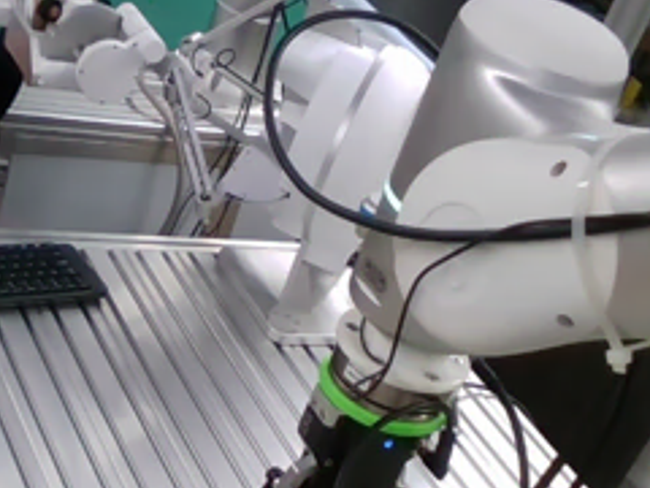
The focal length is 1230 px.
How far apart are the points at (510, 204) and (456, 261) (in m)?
0.04
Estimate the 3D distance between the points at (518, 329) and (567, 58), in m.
0.17
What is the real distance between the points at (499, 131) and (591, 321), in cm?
16.2
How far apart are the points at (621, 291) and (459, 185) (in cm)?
9.0
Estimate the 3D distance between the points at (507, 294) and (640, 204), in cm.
7.2
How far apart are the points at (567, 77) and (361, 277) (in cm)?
18.5
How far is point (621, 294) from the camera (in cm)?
49.8
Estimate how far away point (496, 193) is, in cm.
53.2
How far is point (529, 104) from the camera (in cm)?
62.2
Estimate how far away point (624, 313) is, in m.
0.50
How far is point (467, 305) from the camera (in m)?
0.55
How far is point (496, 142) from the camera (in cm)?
54.9
